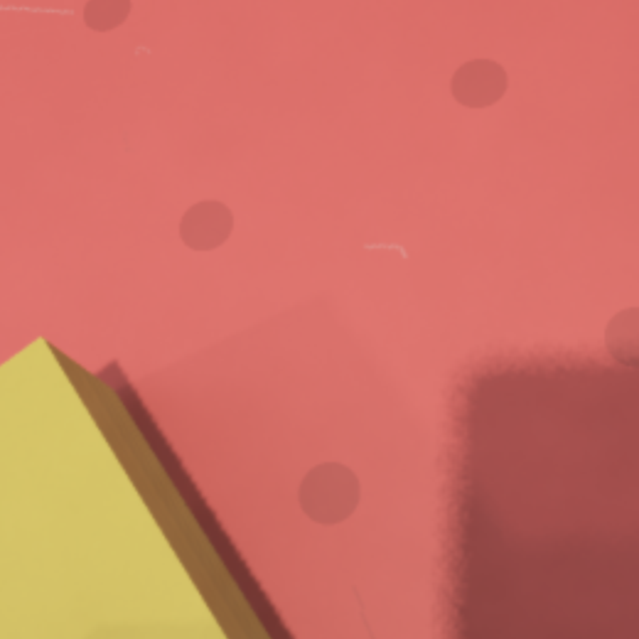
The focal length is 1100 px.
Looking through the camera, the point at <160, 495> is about 4.9 in away.
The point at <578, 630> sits 4.7 in from the camera.
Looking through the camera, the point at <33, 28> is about 6.6 in away.
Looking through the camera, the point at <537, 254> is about 5.3 in away.
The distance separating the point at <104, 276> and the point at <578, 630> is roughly 3.0 in.
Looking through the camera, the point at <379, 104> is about 5.8 in away.
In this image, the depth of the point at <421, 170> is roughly 5.6 in.
